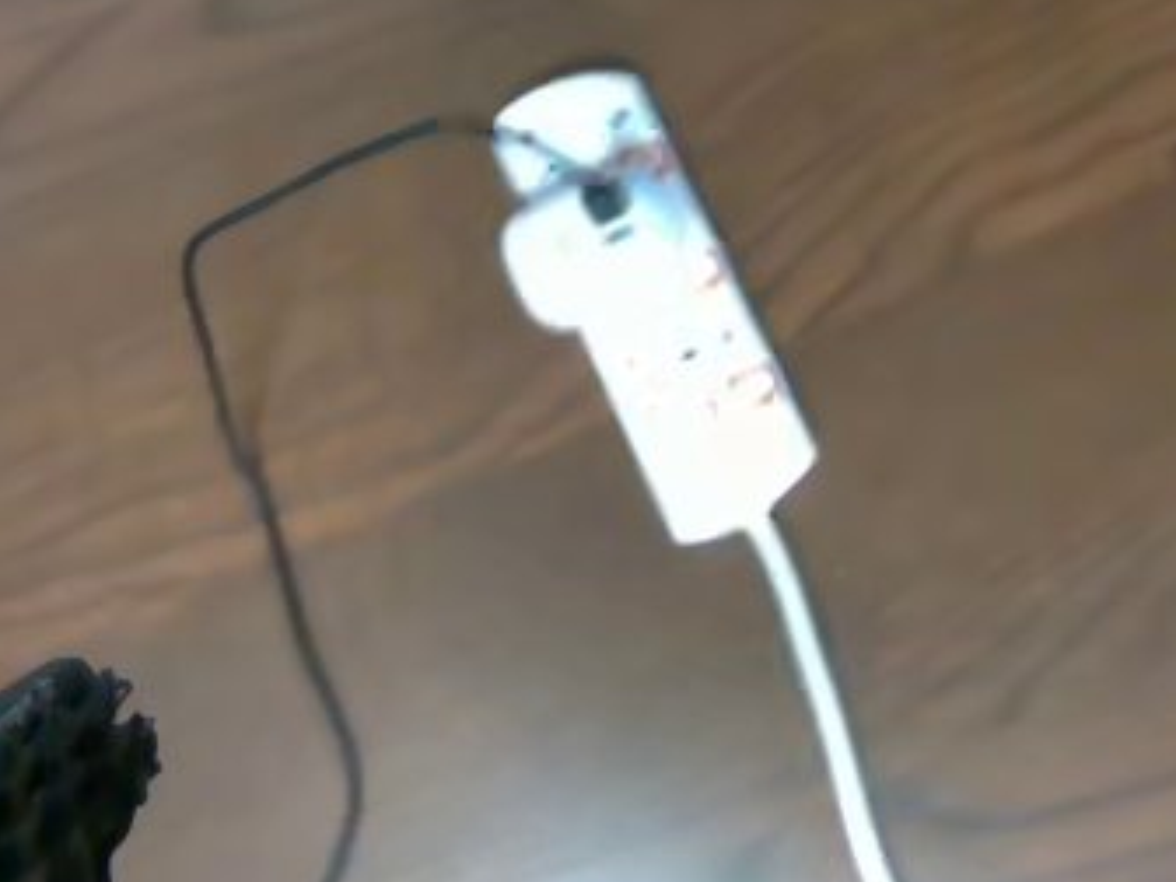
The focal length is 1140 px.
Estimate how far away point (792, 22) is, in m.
0.530
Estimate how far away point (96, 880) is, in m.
0.096
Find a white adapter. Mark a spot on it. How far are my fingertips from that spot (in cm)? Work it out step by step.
Where the fingertips would meet: at (648, 723), depth ~ 9.5 cm
White adapter: at (617, 264), depth ~ 45.5 cm
Forward = object depth - fingertip depth = 45.5 - 9.5 = 36.0 cm
Right of the fingertips ~ -1.3 cm
Down from the fingertips ~ -5.2 cm
Straight-line distance = sqrt(forward**2 + right**2 + down**2) = sqrt(36.0**2 + (-1.3)**2 + (-5.2)**2) = 36.4 cm
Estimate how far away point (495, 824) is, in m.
0.468
